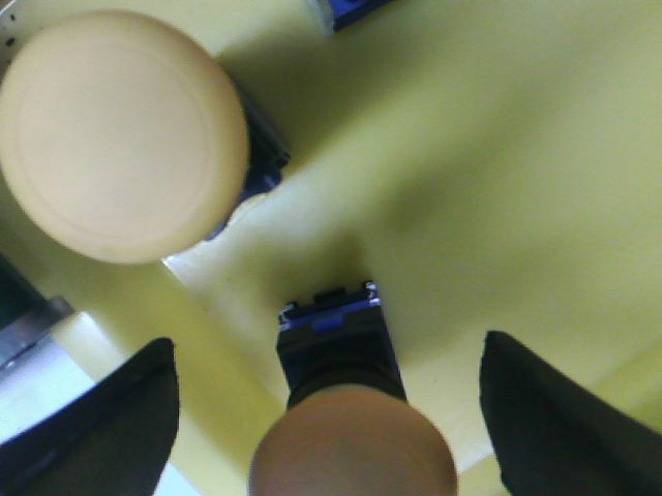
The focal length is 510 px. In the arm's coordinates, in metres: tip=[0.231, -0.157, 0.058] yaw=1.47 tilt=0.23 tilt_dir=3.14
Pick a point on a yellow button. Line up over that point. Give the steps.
Yellow button: at (125, 134)
Where the gripper would land: (340, 375)
Error right in the image ≈ -0.032 m
Error up in the image ≈ 0.053 m
Image right, in the arm's axes = (cos(yaw), sin(yaw)) = (cos(1.47), sin(1.47)) = (0.101, 0.995)
Image up, in the arm's axes = (-sin(yaw), cos(yaw)) = (-0.995, 0.101)
Move = error right × image right + error up × image up = -0.032 × (0.101, 0.995) + 0.053 × (-0.995, 0.101) = (-0.056, -0.026) m
New position = tip + move = (0.231, -0.157) + (-0.056, -0.026) = (0.175, -0.183) m
Distance to move = √((-0.056)² + (-0.026)²) = 0.062 m
Lined up already (within 0.02 m)? 0.062 ≥ 0.02, so no
